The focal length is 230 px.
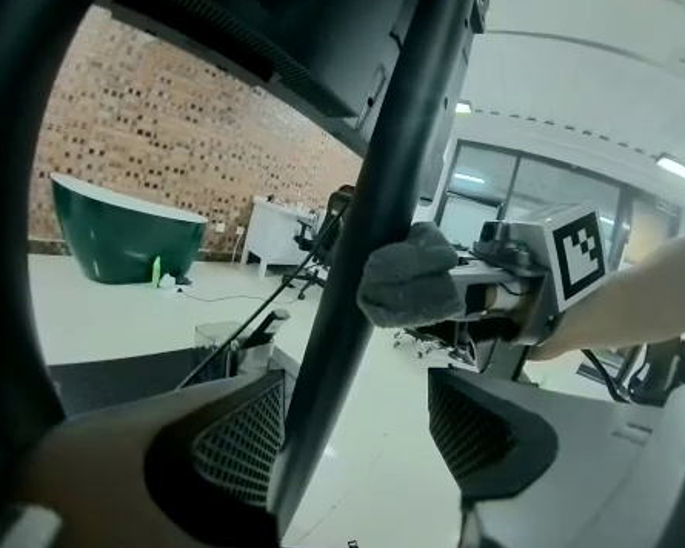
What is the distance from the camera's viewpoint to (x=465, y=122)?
2817 mm

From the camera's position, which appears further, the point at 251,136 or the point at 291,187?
the point at 291,187

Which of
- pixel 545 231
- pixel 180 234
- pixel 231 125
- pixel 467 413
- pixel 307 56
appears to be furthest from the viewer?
pixel 231 125

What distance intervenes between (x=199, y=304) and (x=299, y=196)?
1.940m

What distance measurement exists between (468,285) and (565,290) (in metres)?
0.073

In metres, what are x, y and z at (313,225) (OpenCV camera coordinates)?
(-0.327, -0.536, 2.531)

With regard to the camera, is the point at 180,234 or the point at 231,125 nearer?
the point at 180,234

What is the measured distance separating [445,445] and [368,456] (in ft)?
3.426

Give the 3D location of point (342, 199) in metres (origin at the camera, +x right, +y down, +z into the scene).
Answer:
(-0.004, -0.707, 2.128)

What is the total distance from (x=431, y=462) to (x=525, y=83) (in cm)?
340.7

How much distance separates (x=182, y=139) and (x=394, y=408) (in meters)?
2.677

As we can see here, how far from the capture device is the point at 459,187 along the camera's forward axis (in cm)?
321.1

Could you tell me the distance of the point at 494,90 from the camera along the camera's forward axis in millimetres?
1977

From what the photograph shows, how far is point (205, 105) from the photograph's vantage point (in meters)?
1.704

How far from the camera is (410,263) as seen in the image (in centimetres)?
14.4

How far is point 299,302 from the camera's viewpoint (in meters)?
2.214

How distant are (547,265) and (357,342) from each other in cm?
15.0

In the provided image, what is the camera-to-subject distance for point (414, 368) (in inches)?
63.99

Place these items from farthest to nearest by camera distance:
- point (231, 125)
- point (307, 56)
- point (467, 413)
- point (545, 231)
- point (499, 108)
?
point (499, 108) > point (231, 125) > point (307, 56) > point (545, 231) > point (467, 413)

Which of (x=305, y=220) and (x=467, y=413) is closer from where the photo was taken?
(x=467, y=413)

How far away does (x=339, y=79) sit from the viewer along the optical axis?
17.9 cm

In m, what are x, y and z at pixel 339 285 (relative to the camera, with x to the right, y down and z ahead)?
(-0.002, 0.009, 0.172)

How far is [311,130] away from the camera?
266.8 cm
